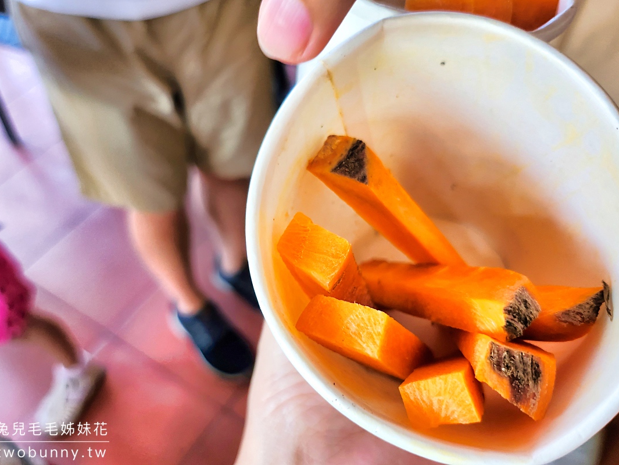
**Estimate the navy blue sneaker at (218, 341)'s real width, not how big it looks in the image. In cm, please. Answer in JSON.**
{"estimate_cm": 8}

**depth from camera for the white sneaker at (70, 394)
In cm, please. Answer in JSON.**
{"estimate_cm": 115}

